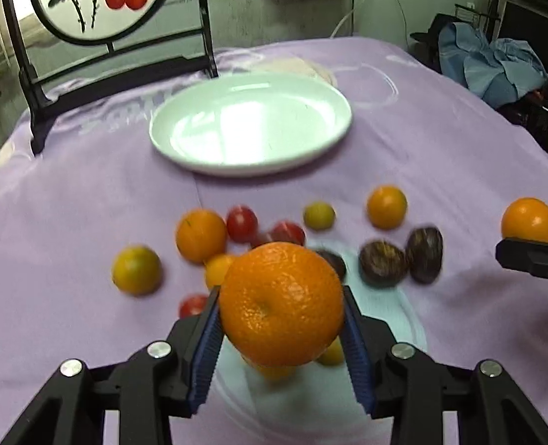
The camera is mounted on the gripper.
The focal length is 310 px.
From where this photo was taken, how far away is the big orange (centimetres)? A rough figure will do. Digits only.

9

Let me know the depth of the plate @ (250,123). [centimetres] A rough figure will do. Digits only.

39

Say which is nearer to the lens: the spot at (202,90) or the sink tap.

No sink tap visible.

